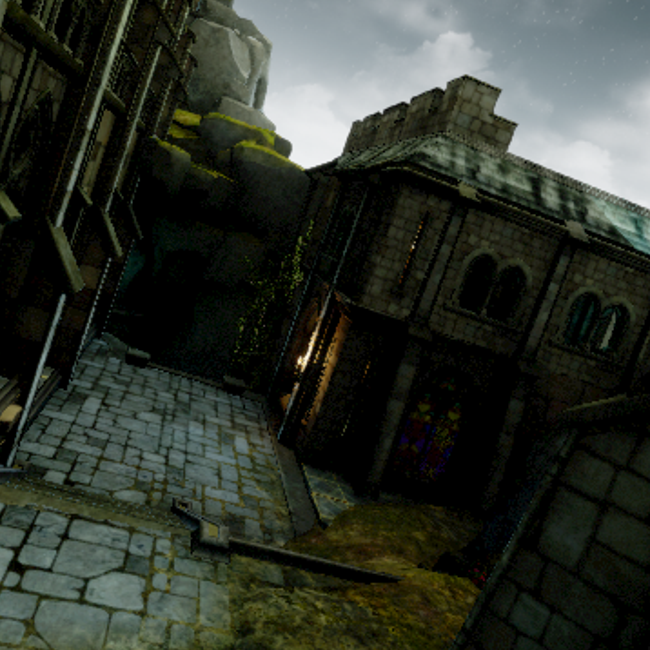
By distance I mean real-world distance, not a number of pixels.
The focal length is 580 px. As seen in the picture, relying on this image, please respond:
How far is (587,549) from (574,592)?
0.39 meters

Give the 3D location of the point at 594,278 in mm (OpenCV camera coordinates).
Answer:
(8488, -1569, 18781)

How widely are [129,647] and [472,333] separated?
13.6m

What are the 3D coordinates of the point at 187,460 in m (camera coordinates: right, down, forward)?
(-3.89, 3.71, 16.70)

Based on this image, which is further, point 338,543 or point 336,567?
point 338,543

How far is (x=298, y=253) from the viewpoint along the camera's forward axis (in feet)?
85.3

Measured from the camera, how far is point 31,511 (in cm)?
878

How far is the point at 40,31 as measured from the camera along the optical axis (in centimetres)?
782

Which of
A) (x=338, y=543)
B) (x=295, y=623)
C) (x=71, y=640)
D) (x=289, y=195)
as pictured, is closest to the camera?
(x=71, y=640)

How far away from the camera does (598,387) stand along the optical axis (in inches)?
779

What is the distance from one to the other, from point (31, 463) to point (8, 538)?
5.92 meters

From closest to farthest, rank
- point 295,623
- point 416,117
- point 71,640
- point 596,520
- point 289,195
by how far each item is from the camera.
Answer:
point 596,520
point 71,640
point 295,623
point 416,117
point 289,195

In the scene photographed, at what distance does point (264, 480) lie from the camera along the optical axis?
1731 centimetres

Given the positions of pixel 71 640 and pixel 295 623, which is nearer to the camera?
pixel 71 640

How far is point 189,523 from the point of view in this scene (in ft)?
35.4

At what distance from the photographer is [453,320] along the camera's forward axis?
18.1 m

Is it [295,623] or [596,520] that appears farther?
[295,623]

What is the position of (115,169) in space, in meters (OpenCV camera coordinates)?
(-6.36, -4.74, 16.87)

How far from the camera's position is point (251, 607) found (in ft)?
28.2

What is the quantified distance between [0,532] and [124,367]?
553 inches

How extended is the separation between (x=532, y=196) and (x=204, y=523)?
45.9ft

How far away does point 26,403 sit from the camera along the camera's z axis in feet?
39.5

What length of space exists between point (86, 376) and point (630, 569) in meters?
17.9
